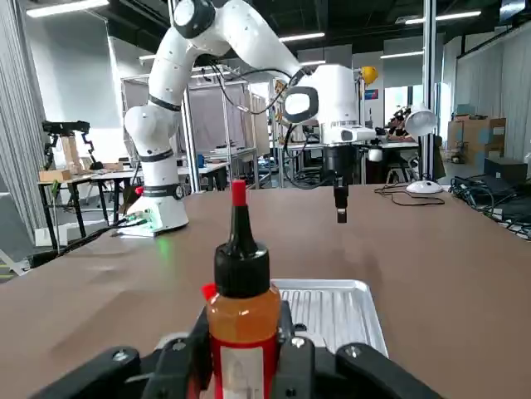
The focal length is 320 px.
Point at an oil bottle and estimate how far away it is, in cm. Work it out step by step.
Position in the image: (244, 307)
Edge pixels: (216, 289), (277, 289)
Size in the image = 277 - 216 = 61 px
Physical size ~ 2.4 cm
Distance from the camera = focal length * physical size / size in the image = 320 * 2.4 / 61 = 12.6 cm
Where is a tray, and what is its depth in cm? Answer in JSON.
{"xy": [336, 309], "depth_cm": 52.5}
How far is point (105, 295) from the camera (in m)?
0.64
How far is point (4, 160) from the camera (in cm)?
329.4
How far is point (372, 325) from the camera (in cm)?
47.1
